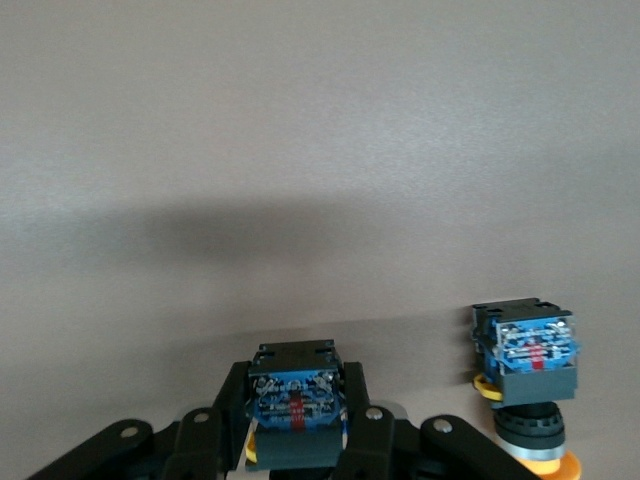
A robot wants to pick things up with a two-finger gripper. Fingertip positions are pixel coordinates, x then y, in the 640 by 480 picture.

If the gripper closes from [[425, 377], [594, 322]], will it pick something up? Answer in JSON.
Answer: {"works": true}

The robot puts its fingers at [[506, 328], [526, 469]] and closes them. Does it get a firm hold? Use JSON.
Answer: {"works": false, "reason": "finger_hits_object"}

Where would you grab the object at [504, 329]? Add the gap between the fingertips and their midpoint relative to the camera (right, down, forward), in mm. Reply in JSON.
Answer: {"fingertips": [[457, 403], [566, 284]], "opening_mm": 76, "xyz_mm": [89, 49, 181]}

